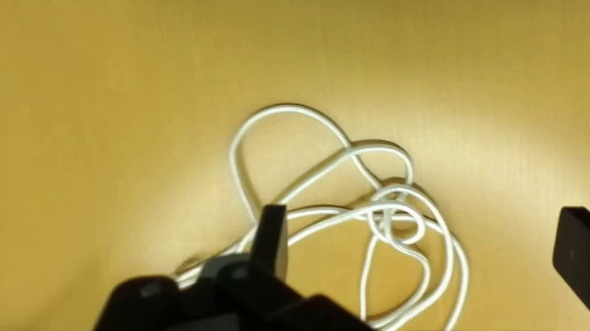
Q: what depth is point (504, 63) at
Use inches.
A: Around 15.2 in
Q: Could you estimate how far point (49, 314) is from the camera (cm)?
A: Around 53.7 cm
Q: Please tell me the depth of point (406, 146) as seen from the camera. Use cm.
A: Around 42.1 cm
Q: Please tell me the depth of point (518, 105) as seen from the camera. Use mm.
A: Around 393 mm
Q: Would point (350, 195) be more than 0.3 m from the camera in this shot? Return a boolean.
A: True
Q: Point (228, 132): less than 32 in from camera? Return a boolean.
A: True
